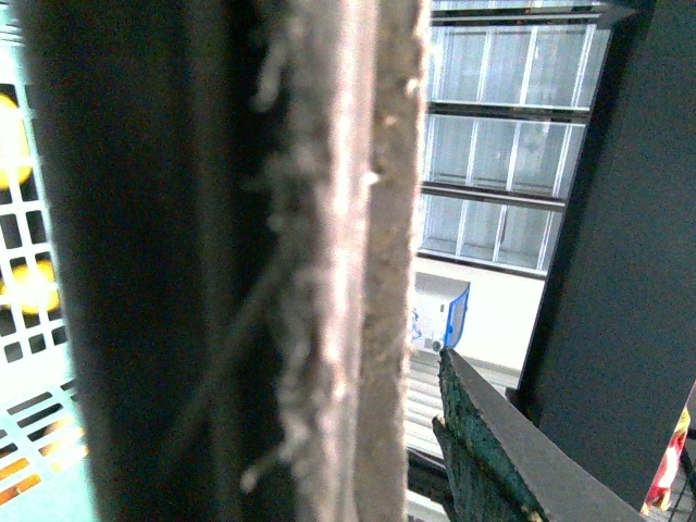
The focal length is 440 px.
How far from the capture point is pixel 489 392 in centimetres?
8.2

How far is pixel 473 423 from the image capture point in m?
0.078

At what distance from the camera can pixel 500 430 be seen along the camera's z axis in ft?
0.236

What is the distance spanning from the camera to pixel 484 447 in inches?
2.90

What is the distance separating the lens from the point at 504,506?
6.8 cm

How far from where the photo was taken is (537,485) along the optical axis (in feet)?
0.201
